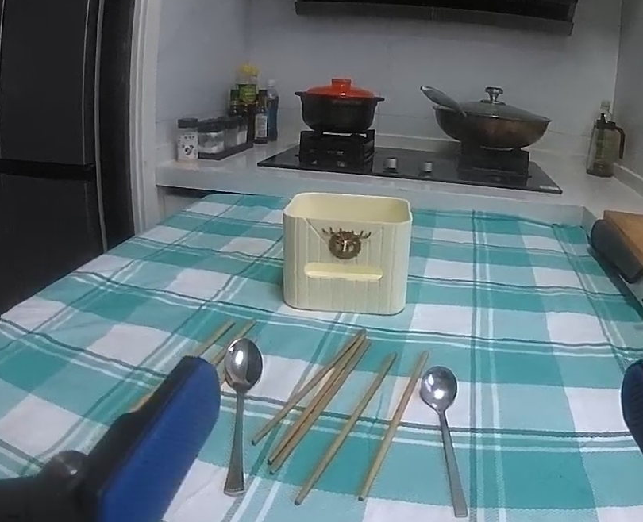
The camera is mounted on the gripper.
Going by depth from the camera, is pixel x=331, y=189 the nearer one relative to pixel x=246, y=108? Yes
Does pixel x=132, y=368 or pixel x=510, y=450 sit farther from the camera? pixel x=132, y=368
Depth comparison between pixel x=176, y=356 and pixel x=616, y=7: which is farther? pixel x=616, y=7
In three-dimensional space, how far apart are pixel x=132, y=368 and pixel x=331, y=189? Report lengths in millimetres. 677
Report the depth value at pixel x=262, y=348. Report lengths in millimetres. 542
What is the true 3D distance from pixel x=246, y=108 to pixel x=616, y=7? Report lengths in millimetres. 1257
